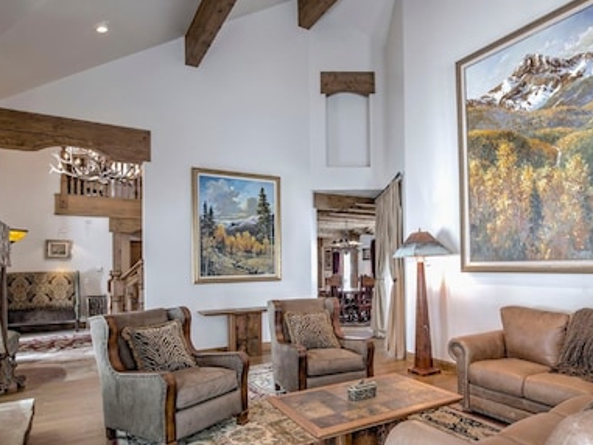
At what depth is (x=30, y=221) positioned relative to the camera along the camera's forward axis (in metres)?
8.94

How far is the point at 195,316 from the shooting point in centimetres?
535

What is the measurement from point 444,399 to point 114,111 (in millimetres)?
4812

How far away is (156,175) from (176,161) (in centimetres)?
31

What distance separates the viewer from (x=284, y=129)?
6.15 m

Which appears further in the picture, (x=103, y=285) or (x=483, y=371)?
(x=103, y=285)

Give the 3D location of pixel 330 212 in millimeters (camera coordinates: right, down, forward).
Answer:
(757, -184, 8697)

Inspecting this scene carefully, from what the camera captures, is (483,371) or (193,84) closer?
(483,371)

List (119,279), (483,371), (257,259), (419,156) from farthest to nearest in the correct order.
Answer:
(119,279) > (257,259) > (419,156) > (483,371)

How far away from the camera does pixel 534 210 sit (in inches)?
139

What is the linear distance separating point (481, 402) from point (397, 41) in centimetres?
457

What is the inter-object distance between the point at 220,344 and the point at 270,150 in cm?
278

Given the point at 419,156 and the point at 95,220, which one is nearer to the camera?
the point at 419,156

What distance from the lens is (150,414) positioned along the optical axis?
2.65 metres

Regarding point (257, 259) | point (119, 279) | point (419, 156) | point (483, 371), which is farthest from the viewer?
point (119, 279)

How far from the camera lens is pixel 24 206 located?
8.93 meters

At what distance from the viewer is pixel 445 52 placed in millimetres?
4573

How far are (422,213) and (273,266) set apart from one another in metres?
2.27

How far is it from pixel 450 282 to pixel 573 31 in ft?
8.29

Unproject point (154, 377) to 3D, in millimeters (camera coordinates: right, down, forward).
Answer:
(-885, 990, 2634)

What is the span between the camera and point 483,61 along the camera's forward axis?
4.10 m

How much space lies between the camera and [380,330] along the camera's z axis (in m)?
6.34

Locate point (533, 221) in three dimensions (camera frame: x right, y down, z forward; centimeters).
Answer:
(213, 0, 353)
